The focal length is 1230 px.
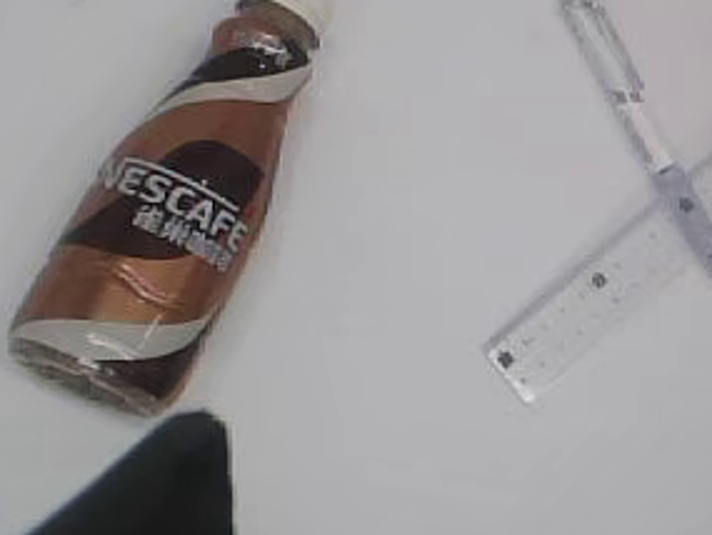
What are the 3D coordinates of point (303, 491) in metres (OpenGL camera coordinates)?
(-0.018, -0.079, -0.454)

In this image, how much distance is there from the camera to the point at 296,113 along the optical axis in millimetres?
483

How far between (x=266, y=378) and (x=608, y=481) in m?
0.136

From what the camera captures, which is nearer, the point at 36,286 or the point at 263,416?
the point at 36,286

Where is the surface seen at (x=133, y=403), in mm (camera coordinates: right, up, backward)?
(-70, -43, -412)

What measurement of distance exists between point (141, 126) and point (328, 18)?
0.102m

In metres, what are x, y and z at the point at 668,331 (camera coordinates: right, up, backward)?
(0.126, -0.026, -0.489)

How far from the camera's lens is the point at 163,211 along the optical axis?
409 mm

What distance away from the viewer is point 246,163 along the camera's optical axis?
0.426 m

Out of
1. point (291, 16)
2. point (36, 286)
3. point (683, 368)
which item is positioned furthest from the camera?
point (683, 368)

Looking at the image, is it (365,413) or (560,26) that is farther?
(560,26)

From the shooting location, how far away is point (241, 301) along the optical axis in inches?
18.29

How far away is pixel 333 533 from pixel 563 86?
7.91 inches

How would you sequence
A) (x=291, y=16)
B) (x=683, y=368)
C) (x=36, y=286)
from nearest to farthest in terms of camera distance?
1. (x=36, y=286)
2. (x=291, y=16)
3. (x=683, y=368)

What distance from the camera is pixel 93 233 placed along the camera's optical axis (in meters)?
0.409

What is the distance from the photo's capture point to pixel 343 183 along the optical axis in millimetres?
481

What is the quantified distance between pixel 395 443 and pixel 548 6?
19.5 cm

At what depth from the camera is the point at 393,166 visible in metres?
0.485

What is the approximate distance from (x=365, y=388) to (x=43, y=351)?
0.390ft

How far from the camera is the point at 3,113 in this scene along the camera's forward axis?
46.5 centimetres

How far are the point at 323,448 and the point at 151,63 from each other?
0.159 metres

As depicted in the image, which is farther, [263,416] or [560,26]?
[560,26]

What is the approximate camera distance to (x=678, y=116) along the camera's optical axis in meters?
0.512
